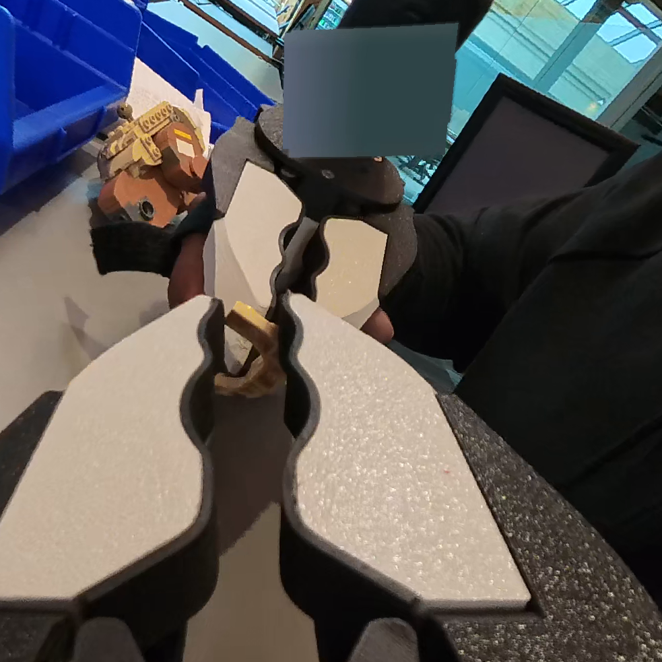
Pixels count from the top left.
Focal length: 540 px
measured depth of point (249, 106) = 37 inches
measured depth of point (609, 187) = 16 inches
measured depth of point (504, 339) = 15 inches
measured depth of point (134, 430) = 3 inches
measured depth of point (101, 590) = 2 inches
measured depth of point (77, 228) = 12 inches
